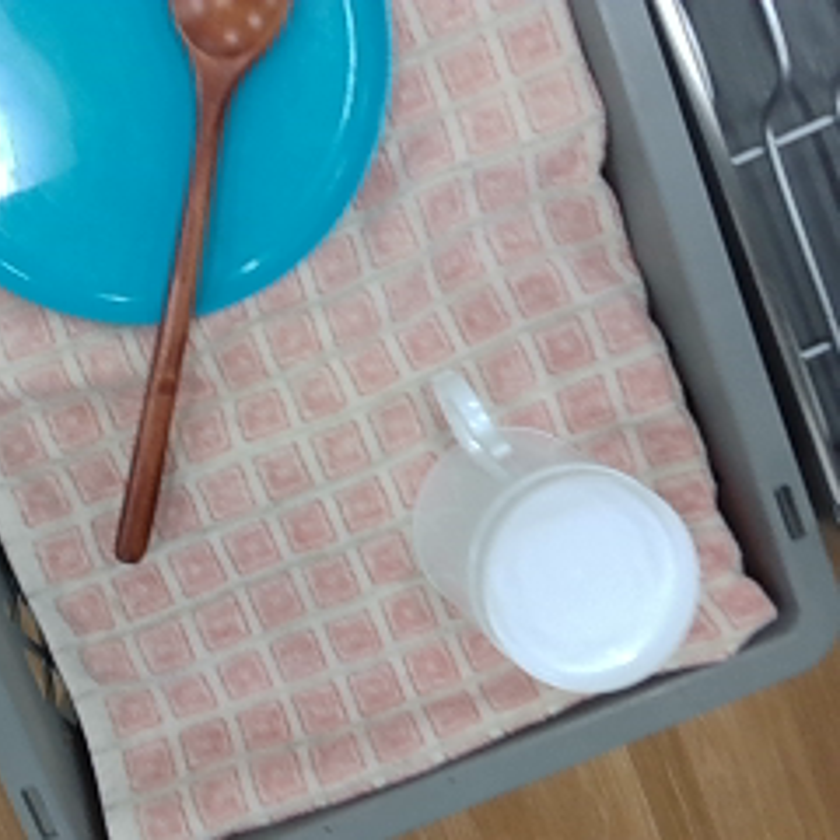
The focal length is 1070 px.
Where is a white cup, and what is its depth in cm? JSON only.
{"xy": [565, 558], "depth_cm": 31.7}
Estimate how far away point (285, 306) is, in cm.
38.4
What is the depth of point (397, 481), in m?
0.387
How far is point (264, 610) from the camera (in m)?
0.396
